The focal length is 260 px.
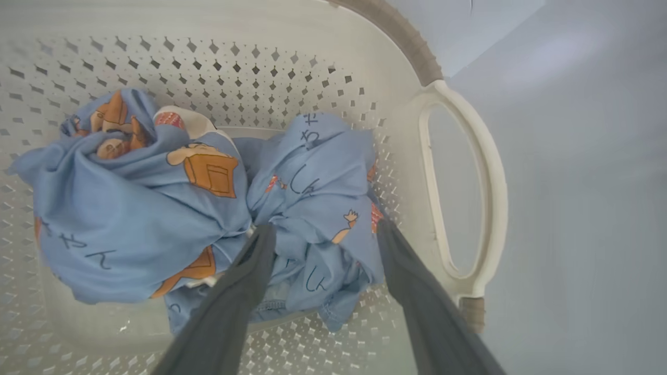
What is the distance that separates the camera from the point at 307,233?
145 mm

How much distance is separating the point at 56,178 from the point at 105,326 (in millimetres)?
123

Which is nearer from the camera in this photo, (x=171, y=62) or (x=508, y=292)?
(x=171, y=62)

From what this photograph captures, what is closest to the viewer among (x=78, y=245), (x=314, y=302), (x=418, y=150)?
(x=78, y=245)

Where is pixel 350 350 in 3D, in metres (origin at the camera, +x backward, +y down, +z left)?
(-0.159, 0.105, -0.011)

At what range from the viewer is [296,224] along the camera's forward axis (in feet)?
0.481

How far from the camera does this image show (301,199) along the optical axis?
0.136m

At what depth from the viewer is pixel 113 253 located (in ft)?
0.373

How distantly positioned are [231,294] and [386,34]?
14.3 cm

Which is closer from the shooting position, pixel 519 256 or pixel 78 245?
pixel 78 245

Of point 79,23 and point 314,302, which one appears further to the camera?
point 314,302

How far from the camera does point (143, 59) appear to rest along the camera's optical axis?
146mm

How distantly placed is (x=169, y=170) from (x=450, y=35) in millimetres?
235

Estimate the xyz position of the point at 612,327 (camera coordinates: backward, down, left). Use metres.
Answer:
(-0.323, 0.196, -0.376)

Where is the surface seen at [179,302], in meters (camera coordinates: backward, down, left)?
(-0.146, 0.070, 0.088)

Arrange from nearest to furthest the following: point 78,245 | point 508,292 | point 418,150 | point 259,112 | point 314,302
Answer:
point 78,245
point 418,150
point 314,302
point 259,112
point 508,292

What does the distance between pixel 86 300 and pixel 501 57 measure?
504mm

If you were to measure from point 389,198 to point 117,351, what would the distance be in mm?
213

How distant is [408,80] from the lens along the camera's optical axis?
14.4 cm

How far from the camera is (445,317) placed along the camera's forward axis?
0.065 metres

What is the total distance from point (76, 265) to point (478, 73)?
42.7 centimetres

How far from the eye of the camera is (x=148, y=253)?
0.404ft

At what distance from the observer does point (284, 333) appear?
18.7cm
